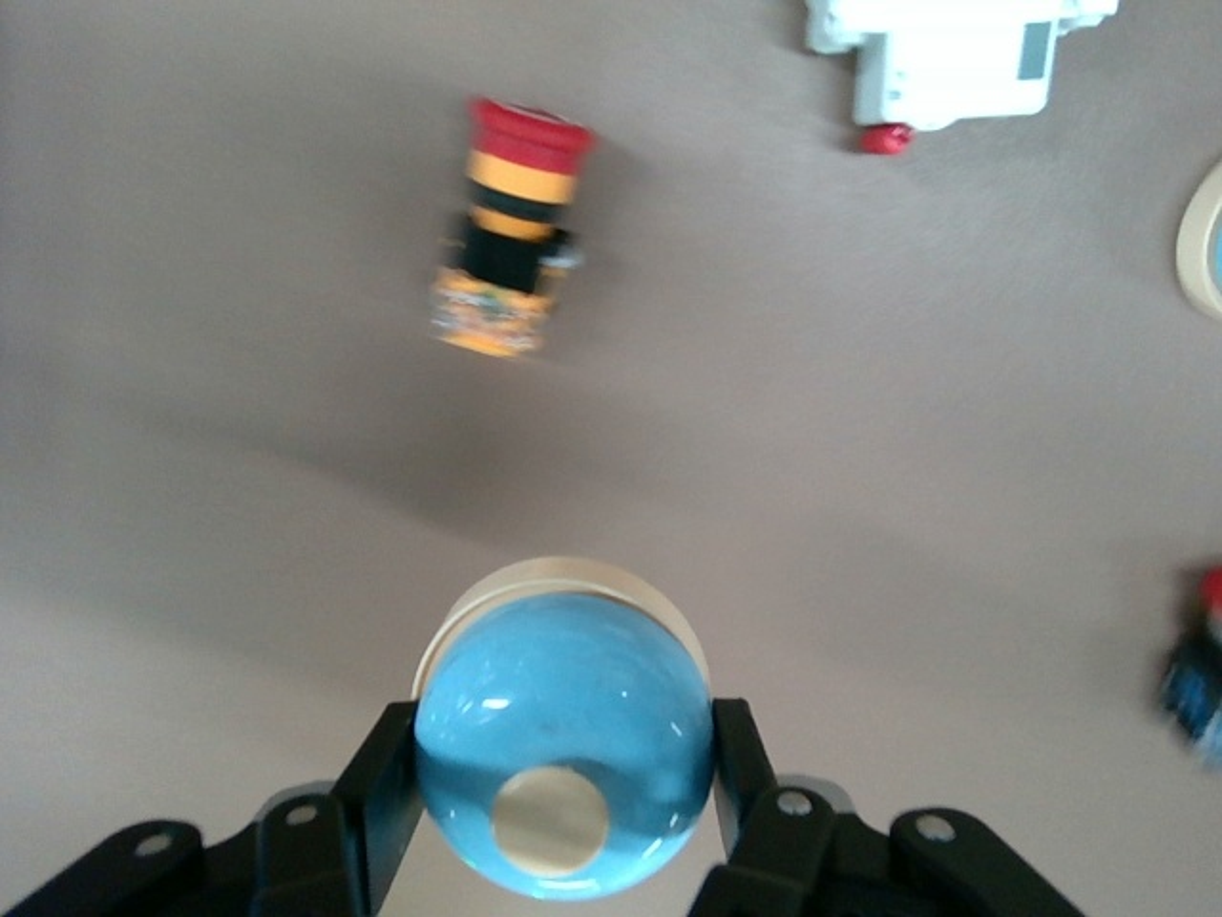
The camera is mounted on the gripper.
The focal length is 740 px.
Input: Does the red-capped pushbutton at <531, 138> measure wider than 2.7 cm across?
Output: no
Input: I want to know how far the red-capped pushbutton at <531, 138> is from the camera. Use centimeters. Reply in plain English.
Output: I'd say 21.7 cm.
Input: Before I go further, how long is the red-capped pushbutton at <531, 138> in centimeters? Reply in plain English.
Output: close to 3.4 cm
